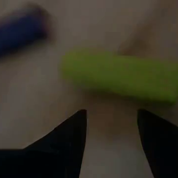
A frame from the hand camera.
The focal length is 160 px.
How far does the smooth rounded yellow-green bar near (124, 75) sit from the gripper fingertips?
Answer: Roughly 3.0 cm.
